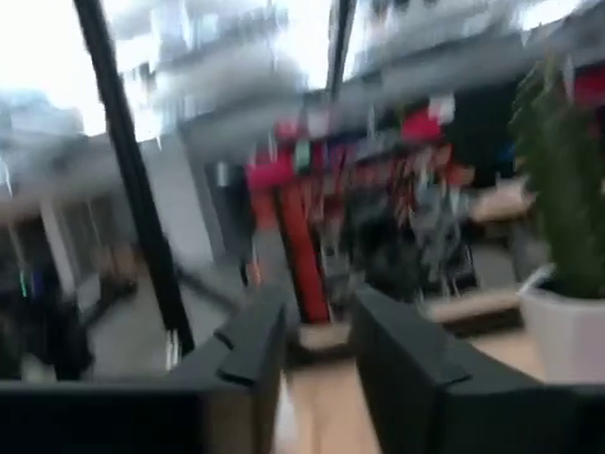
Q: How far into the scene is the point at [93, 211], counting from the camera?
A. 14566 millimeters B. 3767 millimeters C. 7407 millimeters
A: B. 3767 millimeters
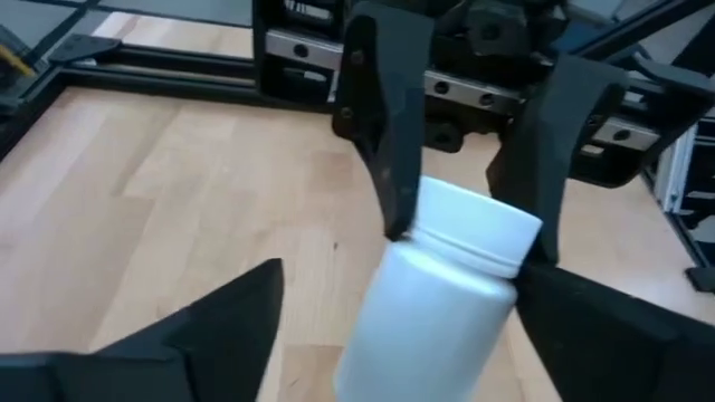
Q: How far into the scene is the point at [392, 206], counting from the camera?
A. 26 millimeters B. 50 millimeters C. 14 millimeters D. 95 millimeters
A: D. 95 millimeters
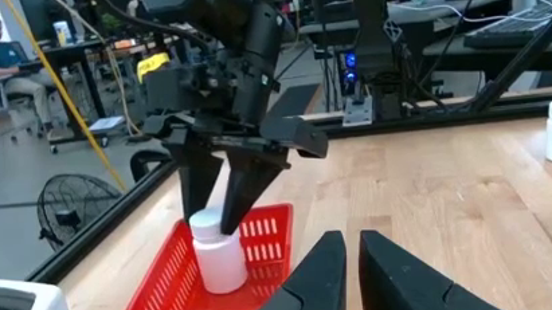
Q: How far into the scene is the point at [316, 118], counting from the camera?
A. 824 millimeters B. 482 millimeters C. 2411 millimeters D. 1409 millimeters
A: A. 824 millimeters
